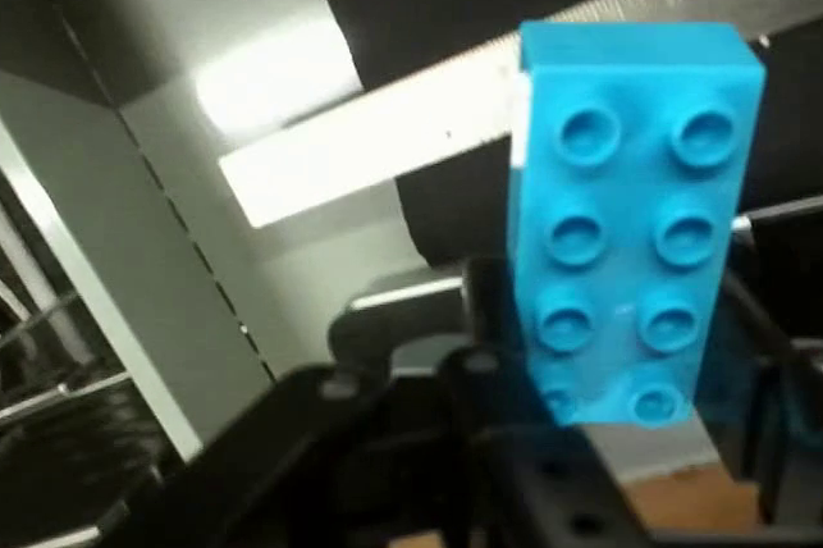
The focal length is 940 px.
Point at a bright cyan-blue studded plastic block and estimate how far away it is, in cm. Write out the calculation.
Location: (631, 202)
Edges: (619, 422), (643, 24)
Size in pixels = sqrt((643 - 619)^2 + (422 - 24)^2) = 399 px
Real size: about 6.6 cm
Depth = focal length * real size / size in pixels = 940 * 6.6 / 399 = 15.5 cm
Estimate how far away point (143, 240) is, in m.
0.35
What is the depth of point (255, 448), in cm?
10.5
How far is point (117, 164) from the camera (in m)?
0.35
